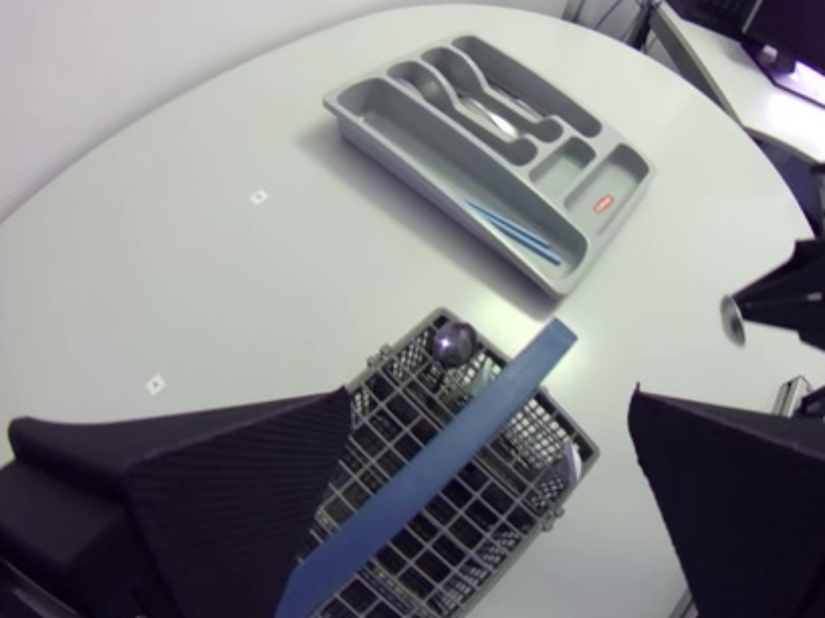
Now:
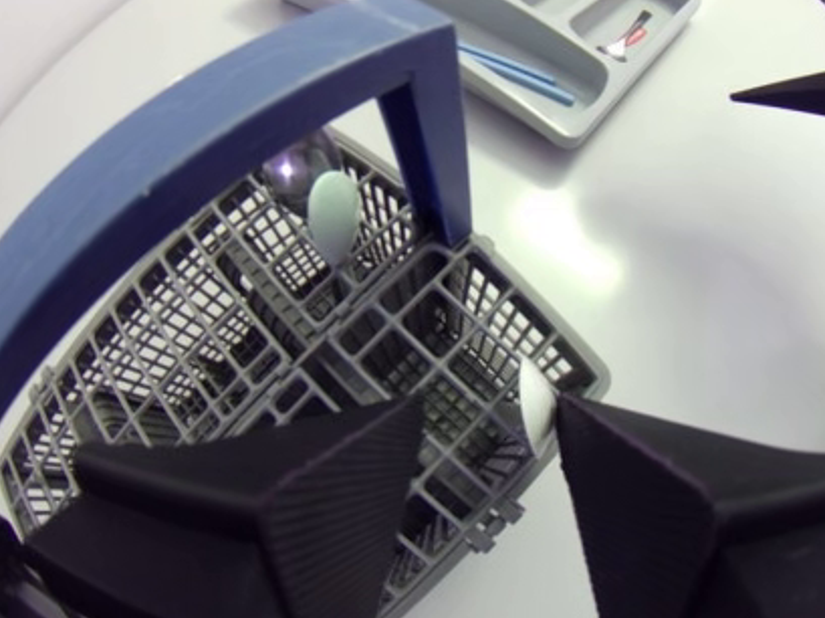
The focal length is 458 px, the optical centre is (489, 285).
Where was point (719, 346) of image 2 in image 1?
hidden
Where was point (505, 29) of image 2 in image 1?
[515, 199]
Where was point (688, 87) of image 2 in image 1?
[642, 248]
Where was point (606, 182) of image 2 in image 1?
[581, 324]
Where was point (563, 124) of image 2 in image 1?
[555, 282]
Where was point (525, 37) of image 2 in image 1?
[531, 209]
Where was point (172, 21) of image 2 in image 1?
[242, 128]
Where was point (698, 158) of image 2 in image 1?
[641, 303]
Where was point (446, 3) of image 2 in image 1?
[472, 169]
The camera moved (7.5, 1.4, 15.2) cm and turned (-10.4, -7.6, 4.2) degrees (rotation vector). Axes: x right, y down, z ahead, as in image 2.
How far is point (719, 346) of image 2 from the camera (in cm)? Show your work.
Match in image 1: hidden, so can't triangulate
Depth by eye ~ 26.9 cm
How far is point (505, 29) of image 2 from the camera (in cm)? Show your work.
Match in image 1: (515, 199)
Lens distortion: too large to triangulate
Depth by eye ~ 32.6 cm
